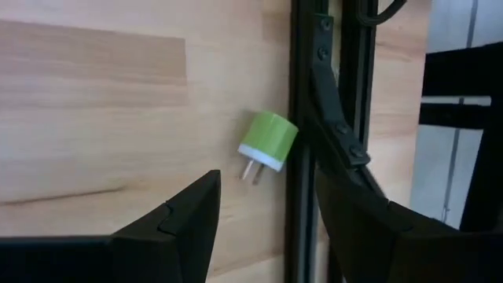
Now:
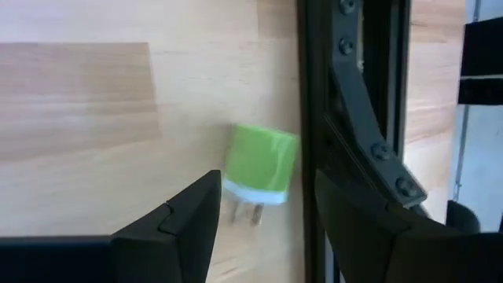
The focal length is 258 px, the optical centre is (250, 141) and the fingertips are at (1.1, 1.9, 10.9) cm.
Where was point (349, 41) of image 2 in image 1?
[325, 50]
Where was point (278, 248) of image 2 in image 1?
[266, 207]
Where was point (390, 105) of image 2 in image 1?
[357, 103]
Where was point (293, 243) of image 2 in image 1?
[277, 205]
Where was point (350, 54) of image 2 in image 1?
[325, 60]
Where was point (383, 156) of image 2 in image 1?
[342, 130]
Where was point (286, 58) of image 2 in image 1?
[281, 60]
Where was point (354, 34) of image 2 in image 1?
[329, 46]
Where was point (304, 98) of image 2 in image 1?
[292, 91]
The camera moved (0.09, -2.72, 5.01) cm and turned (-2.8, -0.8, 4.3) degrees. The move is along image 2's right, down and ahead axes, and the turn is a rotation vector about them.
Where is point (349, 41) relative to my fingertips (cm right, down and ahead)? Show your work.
In image 1: (325, 50)
Lens distortion: small
Without the rotation = (325, 50) rotated by (2.8, 0.8, -4.3) degrees = (323, 29)
Parallax in x = 323 − 349 = -26 px
Pixels from centre = 323 − 250 = 73 px
Depth = (focal length × move right − pixels from centre × move ahead) / parallax = (258 × 0.09 − 73 × 5.01) / (-26) = (23.22 − 365.73) / (-26) = -342.51 / (-26) = 13.2 cm
Right of the camera = (x − centre x) × depth / focal length = (349 − 250) × 13.2 / 258 = 5.1 cm
Down from the camera = (y − centre y) × depth / focal length = (41 − 141) × 13.2 / 258 = -5.1 cm
From the fingertips = (right, down, depth) − fingertips = (5.1, -5.1, 13.2) − (1.1, 1.9, 10.9) = (4.0, -7.0, 2.3) cm
Is that point where the fingertips would close? no
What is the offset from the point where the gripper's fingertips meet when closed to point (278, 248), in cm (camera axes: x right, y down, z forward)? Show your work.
In image 1: (266, 207)
Lens distortion: small
Without the rotation = (266, 207) rotated by (2.8, 0.8, -4.3) degrees = (274, 192)
Parallax in y = 192 − 248 = -56 px
Pixels from centre = 192 − 141 = 51 px
Depth = (focal length × move down − pixels from centre × move ahead) / parallax = (258 × (-2.72) − 51 × 5.01) / (-56) = (-701.76 − 255.51) / (-56) = -957.27 / (-56) = 17.1 cm
Right of the camera = (x − centre x) × depth / focal length = (278 − 250) × 17.1 / 258 = 1.9 cm
Down from the camera = (y − centre y) × depth / focal length = (248 − 141) × 17.1 / 258 = 7.1 cm
From the fingertips = (right, down, depth) − fingertips = (1.9, 7.1, 17.1) − (1.1, 1.9, 10.9) = (0.8, 5.2, 6.2) cm
Is that point where the fingertips would close? no
